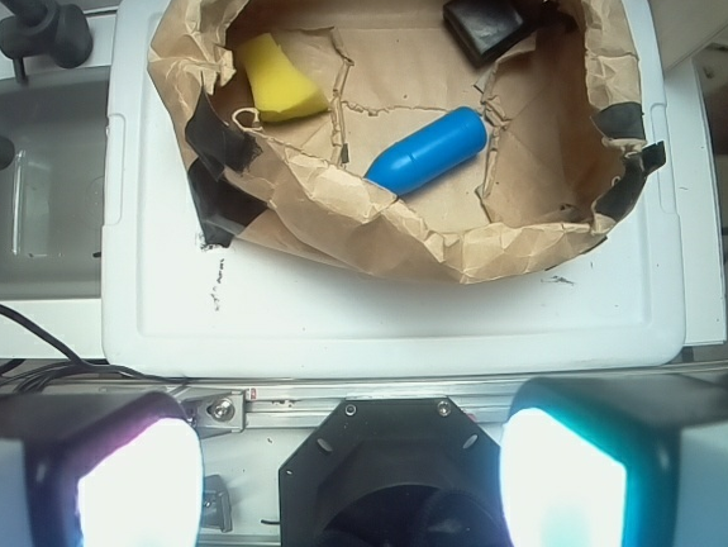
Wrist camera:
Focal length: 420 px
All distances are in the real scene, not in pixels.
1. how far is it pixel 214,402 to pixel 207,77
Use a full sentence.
Measured in 3D, the distance from pixel 214,402 to pixel 207,77 is 22.7 cm.
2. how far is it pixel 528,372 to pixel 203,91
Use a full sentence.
Measured in 3D, the distance from pixel 528,372 to pixel 203,91 is 28.5 cm.
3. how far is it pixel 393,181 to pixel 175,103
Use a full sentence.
Measured in 3D, the distance from pixel 393,181 to pixel 175,103 is 14.2 cm.
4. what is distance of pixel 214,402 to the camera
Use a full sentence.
The camera sees pixel 214,402 at a depth of 30.9 cm.
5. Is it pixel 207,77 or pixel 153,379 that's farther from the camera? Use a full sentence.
Measured from the camera, the farther of pixel 207,77 and pixel 153,379 is pixel 153,379.
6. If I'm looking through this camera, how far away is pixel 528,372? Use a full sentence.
The camera is separated from pixel 528,372 by 31.5 cm.
